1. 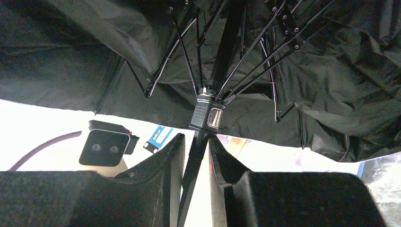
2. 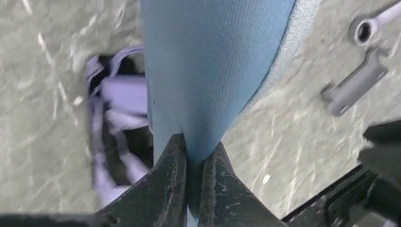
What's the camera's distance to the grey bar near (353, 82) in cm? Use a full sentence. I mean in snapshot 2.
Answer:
From where the picture was taken, the grey bar near (353, 82) is about 50.5 cm away.
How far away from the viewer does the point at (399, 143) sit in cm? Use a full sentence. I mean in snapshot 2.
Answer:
The range from the camera to the point at (399, 143) is 26.5 cm.
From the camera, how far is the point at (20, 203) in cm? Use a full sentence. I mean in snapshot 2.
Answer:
The distance between the lens and the point at (20, 203) is 34.0 cm.
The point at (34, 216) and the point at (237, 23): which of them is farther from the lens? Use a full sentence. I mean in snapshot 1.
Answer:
Out of the point at (34, 216) and the point at (237, 23), the one further from the camera is the point at (237, 23).
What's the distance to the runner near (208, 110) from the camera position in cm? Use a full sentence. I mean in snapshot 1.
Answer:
The runner near (208, 110) has a depth from the camera of 14.0 cm.
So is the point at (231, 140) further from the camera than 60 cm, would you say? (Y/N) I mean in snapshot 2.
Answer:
N
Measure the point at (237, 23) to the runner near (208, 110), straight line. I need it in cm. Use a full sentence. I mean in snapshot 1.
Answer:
The estimated distance from the runner near (208, 110) to the point at (237, 23) is 7.0 cm.
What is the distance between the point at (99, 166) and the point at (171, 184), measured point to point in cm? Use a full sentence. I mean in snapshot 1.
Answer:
The estimated distance from the point at (171, 184) to the point at (99, 166) is 16.1 cm.
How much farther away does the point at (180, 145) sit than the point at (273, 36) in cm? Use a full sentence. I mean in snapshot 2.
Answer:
Behind the point at (273, 36), at a greater camera distance, sits the point at (180, 145), by 2.2 cm.
